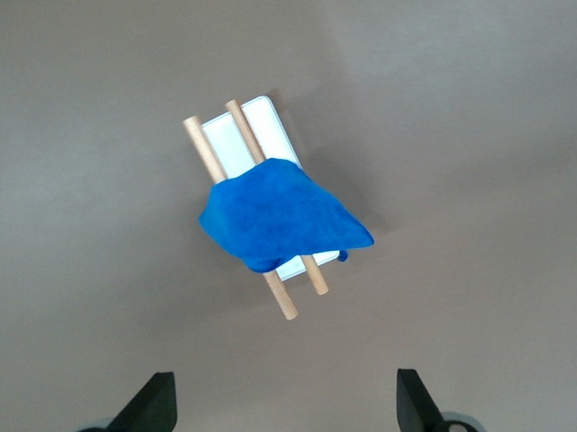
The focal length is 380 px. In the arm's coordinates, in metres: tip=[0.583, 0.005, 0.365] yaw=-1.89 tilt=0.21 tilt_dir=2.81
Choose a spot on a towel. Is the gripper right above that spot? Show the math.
Towel: pixel (268, 216)
Going straight down, the gripper lands at: (302, 225)
Gap right in the picture ≈ -0.034 m
Gap up in the picture ≈ 0.014 m
Picture right, in the arm's axes = (cos(yaw), sin(yaw)) = (cos(-1.89), sin(-1.89)) = (-0.314, -0.949)
Picture up, in the arm's axes = (-sin(yaw), cos(yaw)) = (0.949, -0.314)
Move = gap right × picture right + gap up × picture up = -0.034 × (-0.314, -0.949) + 0.014 × (0.949, -0.314) = (0.024, 0.028) m
New position = tip + move = (0.583, 0.005) + (0.024, 0.028) = (0.607, 0.033) m
Length of the move = √(0.024² + 0.028²) = 0.037 m
Lined up (within 0.02 m)? 0.037 ≥ 0.02, so no
